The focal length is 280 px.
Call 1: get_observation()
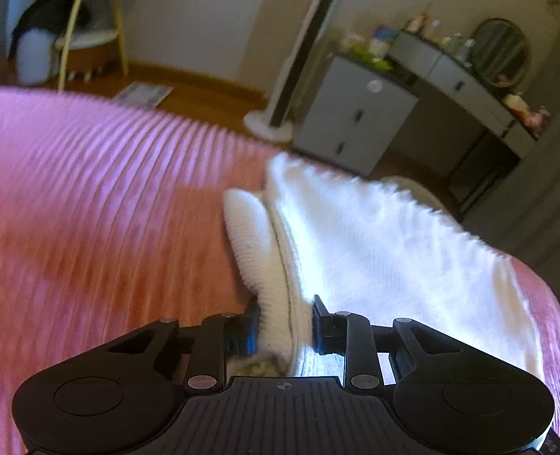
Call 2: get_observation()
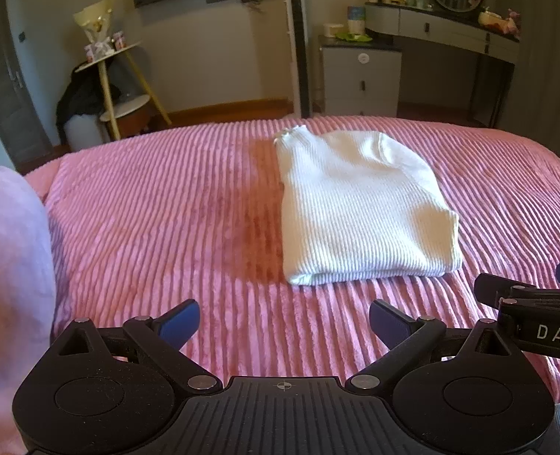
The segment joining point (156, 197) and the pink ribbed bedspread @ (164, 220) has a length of 6.6 centimeters.
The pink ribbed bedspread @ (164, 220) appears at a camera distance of 35.3 centimeters.
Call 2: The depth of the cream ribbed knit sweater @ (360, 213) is 25.0 centimeters.
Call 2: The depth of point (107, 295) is 27.5 centimeters.
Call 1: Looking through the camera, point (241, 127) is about 132.1 centimeters away.
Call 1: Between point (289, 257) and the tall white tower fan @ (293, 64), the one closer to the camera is point (289, 257).
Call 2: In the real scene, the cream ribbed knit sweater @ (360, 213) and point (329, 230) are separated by 3.9 centimeters, point to point.
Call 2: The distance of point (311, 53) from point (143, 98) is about 118.5 centimeters.
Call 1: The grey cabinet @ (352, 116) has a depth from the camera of 110.0 centimeters.
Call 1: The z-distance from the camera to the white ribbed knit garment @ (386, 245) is 24.9 centimeters.
